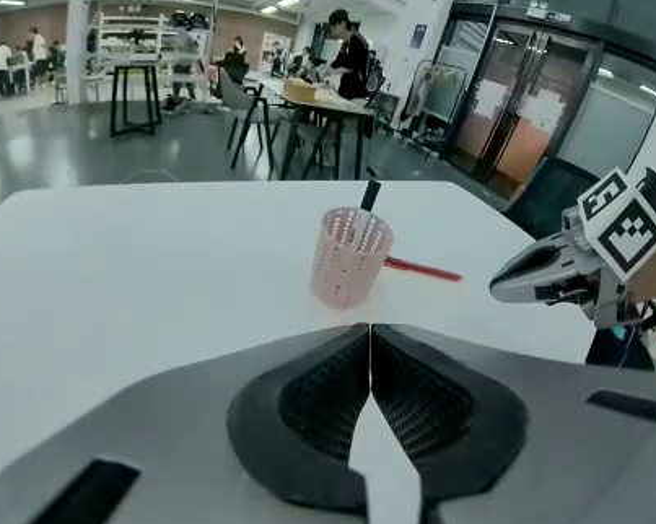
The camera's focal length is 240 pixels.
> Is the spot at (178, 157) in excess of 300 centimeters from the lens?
no
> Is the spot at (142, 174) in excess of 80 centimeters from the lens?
yes
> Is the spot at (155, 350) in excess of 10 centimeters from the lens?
yes
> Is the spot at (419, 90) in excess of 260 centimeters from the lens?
yes
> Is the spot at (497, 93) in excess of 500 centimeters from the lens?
no
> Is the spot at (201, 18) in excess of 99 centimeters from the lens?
yes
